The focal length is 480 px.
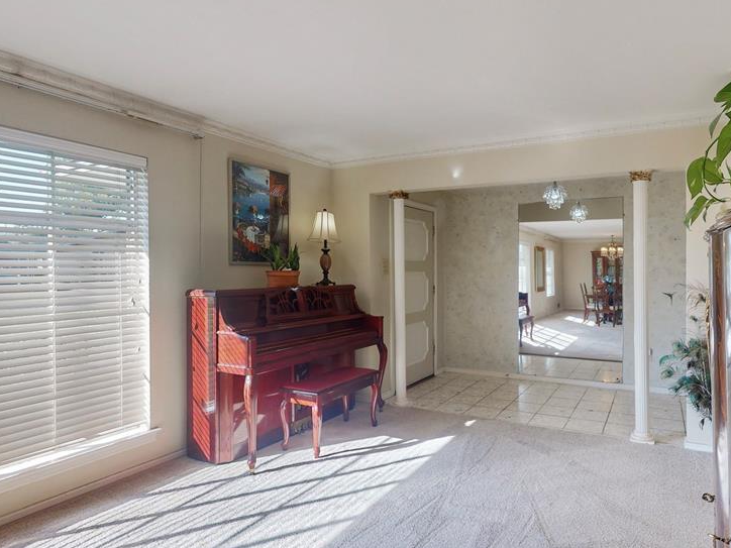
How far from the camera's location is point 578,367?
595 centimetres

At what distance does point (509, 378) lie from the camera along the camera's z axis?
226 inches

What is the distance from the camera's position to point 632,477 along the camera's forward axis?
3008 mm

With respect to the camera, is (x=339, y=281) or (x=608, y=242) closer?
(x=339, y=281)

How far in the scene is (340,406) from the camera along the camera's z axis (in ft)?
14.2

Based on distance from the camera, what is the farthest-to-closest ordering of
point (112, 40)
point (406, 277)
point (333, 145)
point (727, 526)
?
point (406, 277)
point (333, 145)
point (112, 40)
point (727, 526)

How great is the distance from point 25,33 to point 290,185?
2.33 metres

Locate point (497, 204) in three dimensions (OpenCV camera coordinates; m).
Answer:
(1.61, -0.86, 5.94)

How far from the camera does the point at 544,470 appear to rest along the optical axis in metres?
3.09

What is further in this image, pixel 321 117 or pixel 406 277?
pixel 406 277

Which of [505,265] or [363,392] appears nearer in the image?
[363,392]

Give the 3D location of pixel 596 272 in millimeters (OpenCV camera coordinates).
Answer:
(2842, -14, 6023)

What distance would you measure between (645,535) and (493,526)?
71cm

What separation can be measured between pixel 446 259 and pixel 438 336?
989 millimetres

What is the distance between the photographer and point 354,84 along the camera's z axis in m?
2.80

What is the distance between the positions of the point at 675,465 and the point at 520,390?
2056 millimetres

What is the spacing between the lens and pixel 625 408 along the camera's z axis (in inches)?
179

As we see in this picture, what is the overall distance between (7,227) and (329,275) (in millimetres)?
2751

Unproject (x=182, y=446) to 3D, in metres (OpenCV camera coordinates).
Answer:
(-1.29, 1.21, 3.33)

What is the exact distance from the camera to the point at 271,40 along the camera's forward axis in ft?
7.37

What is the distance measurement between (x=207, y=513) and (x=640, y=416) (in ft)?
10.3

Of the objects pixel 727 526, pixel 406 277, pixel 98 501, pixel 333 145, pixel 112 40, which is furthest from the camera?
pixel 406 277

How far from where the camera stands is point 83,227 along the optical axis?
109 inches
